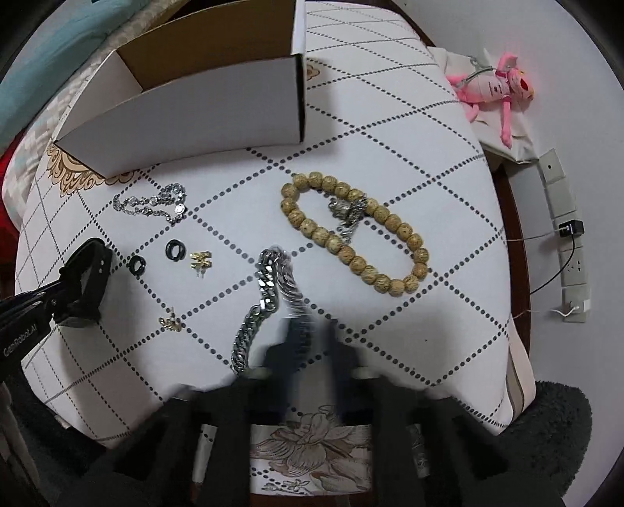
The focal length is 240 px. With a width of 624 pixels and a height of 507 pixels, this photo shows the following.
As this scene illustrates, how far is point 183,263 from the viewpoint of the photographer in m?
0.134

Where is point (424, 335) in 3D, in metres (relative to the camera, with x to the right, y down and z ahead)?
(0.068, 0.042, 0.127)

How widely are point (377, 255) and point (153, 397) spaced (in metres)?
0.175

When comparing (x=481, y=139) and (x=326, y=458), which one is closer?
(x=326, y=458)

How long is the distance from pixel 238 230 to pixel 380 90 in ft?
0.529

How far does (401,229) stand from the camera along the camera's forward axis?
13.3cm

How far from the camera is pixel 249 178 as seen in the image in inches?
5.57

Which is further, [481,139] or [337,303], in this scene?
[481,139]

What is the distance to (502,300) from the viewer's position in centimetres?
12.8

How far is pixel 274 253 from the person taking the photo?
0.134 m

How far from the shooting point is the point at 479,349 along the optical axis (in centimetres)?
12.3

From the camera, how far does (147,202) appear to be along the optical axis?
13.9cm

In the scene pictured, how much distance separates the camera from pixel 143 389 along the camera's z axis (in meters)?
0.121

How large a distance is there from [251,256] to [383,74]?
194 millimetres

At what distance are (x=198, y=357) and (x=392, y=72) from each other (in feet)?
0.899

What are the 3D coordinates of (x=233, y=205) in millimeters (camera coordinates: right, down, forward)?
(-47, -36, 139)

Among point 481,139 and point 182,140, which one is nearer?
point 182,140
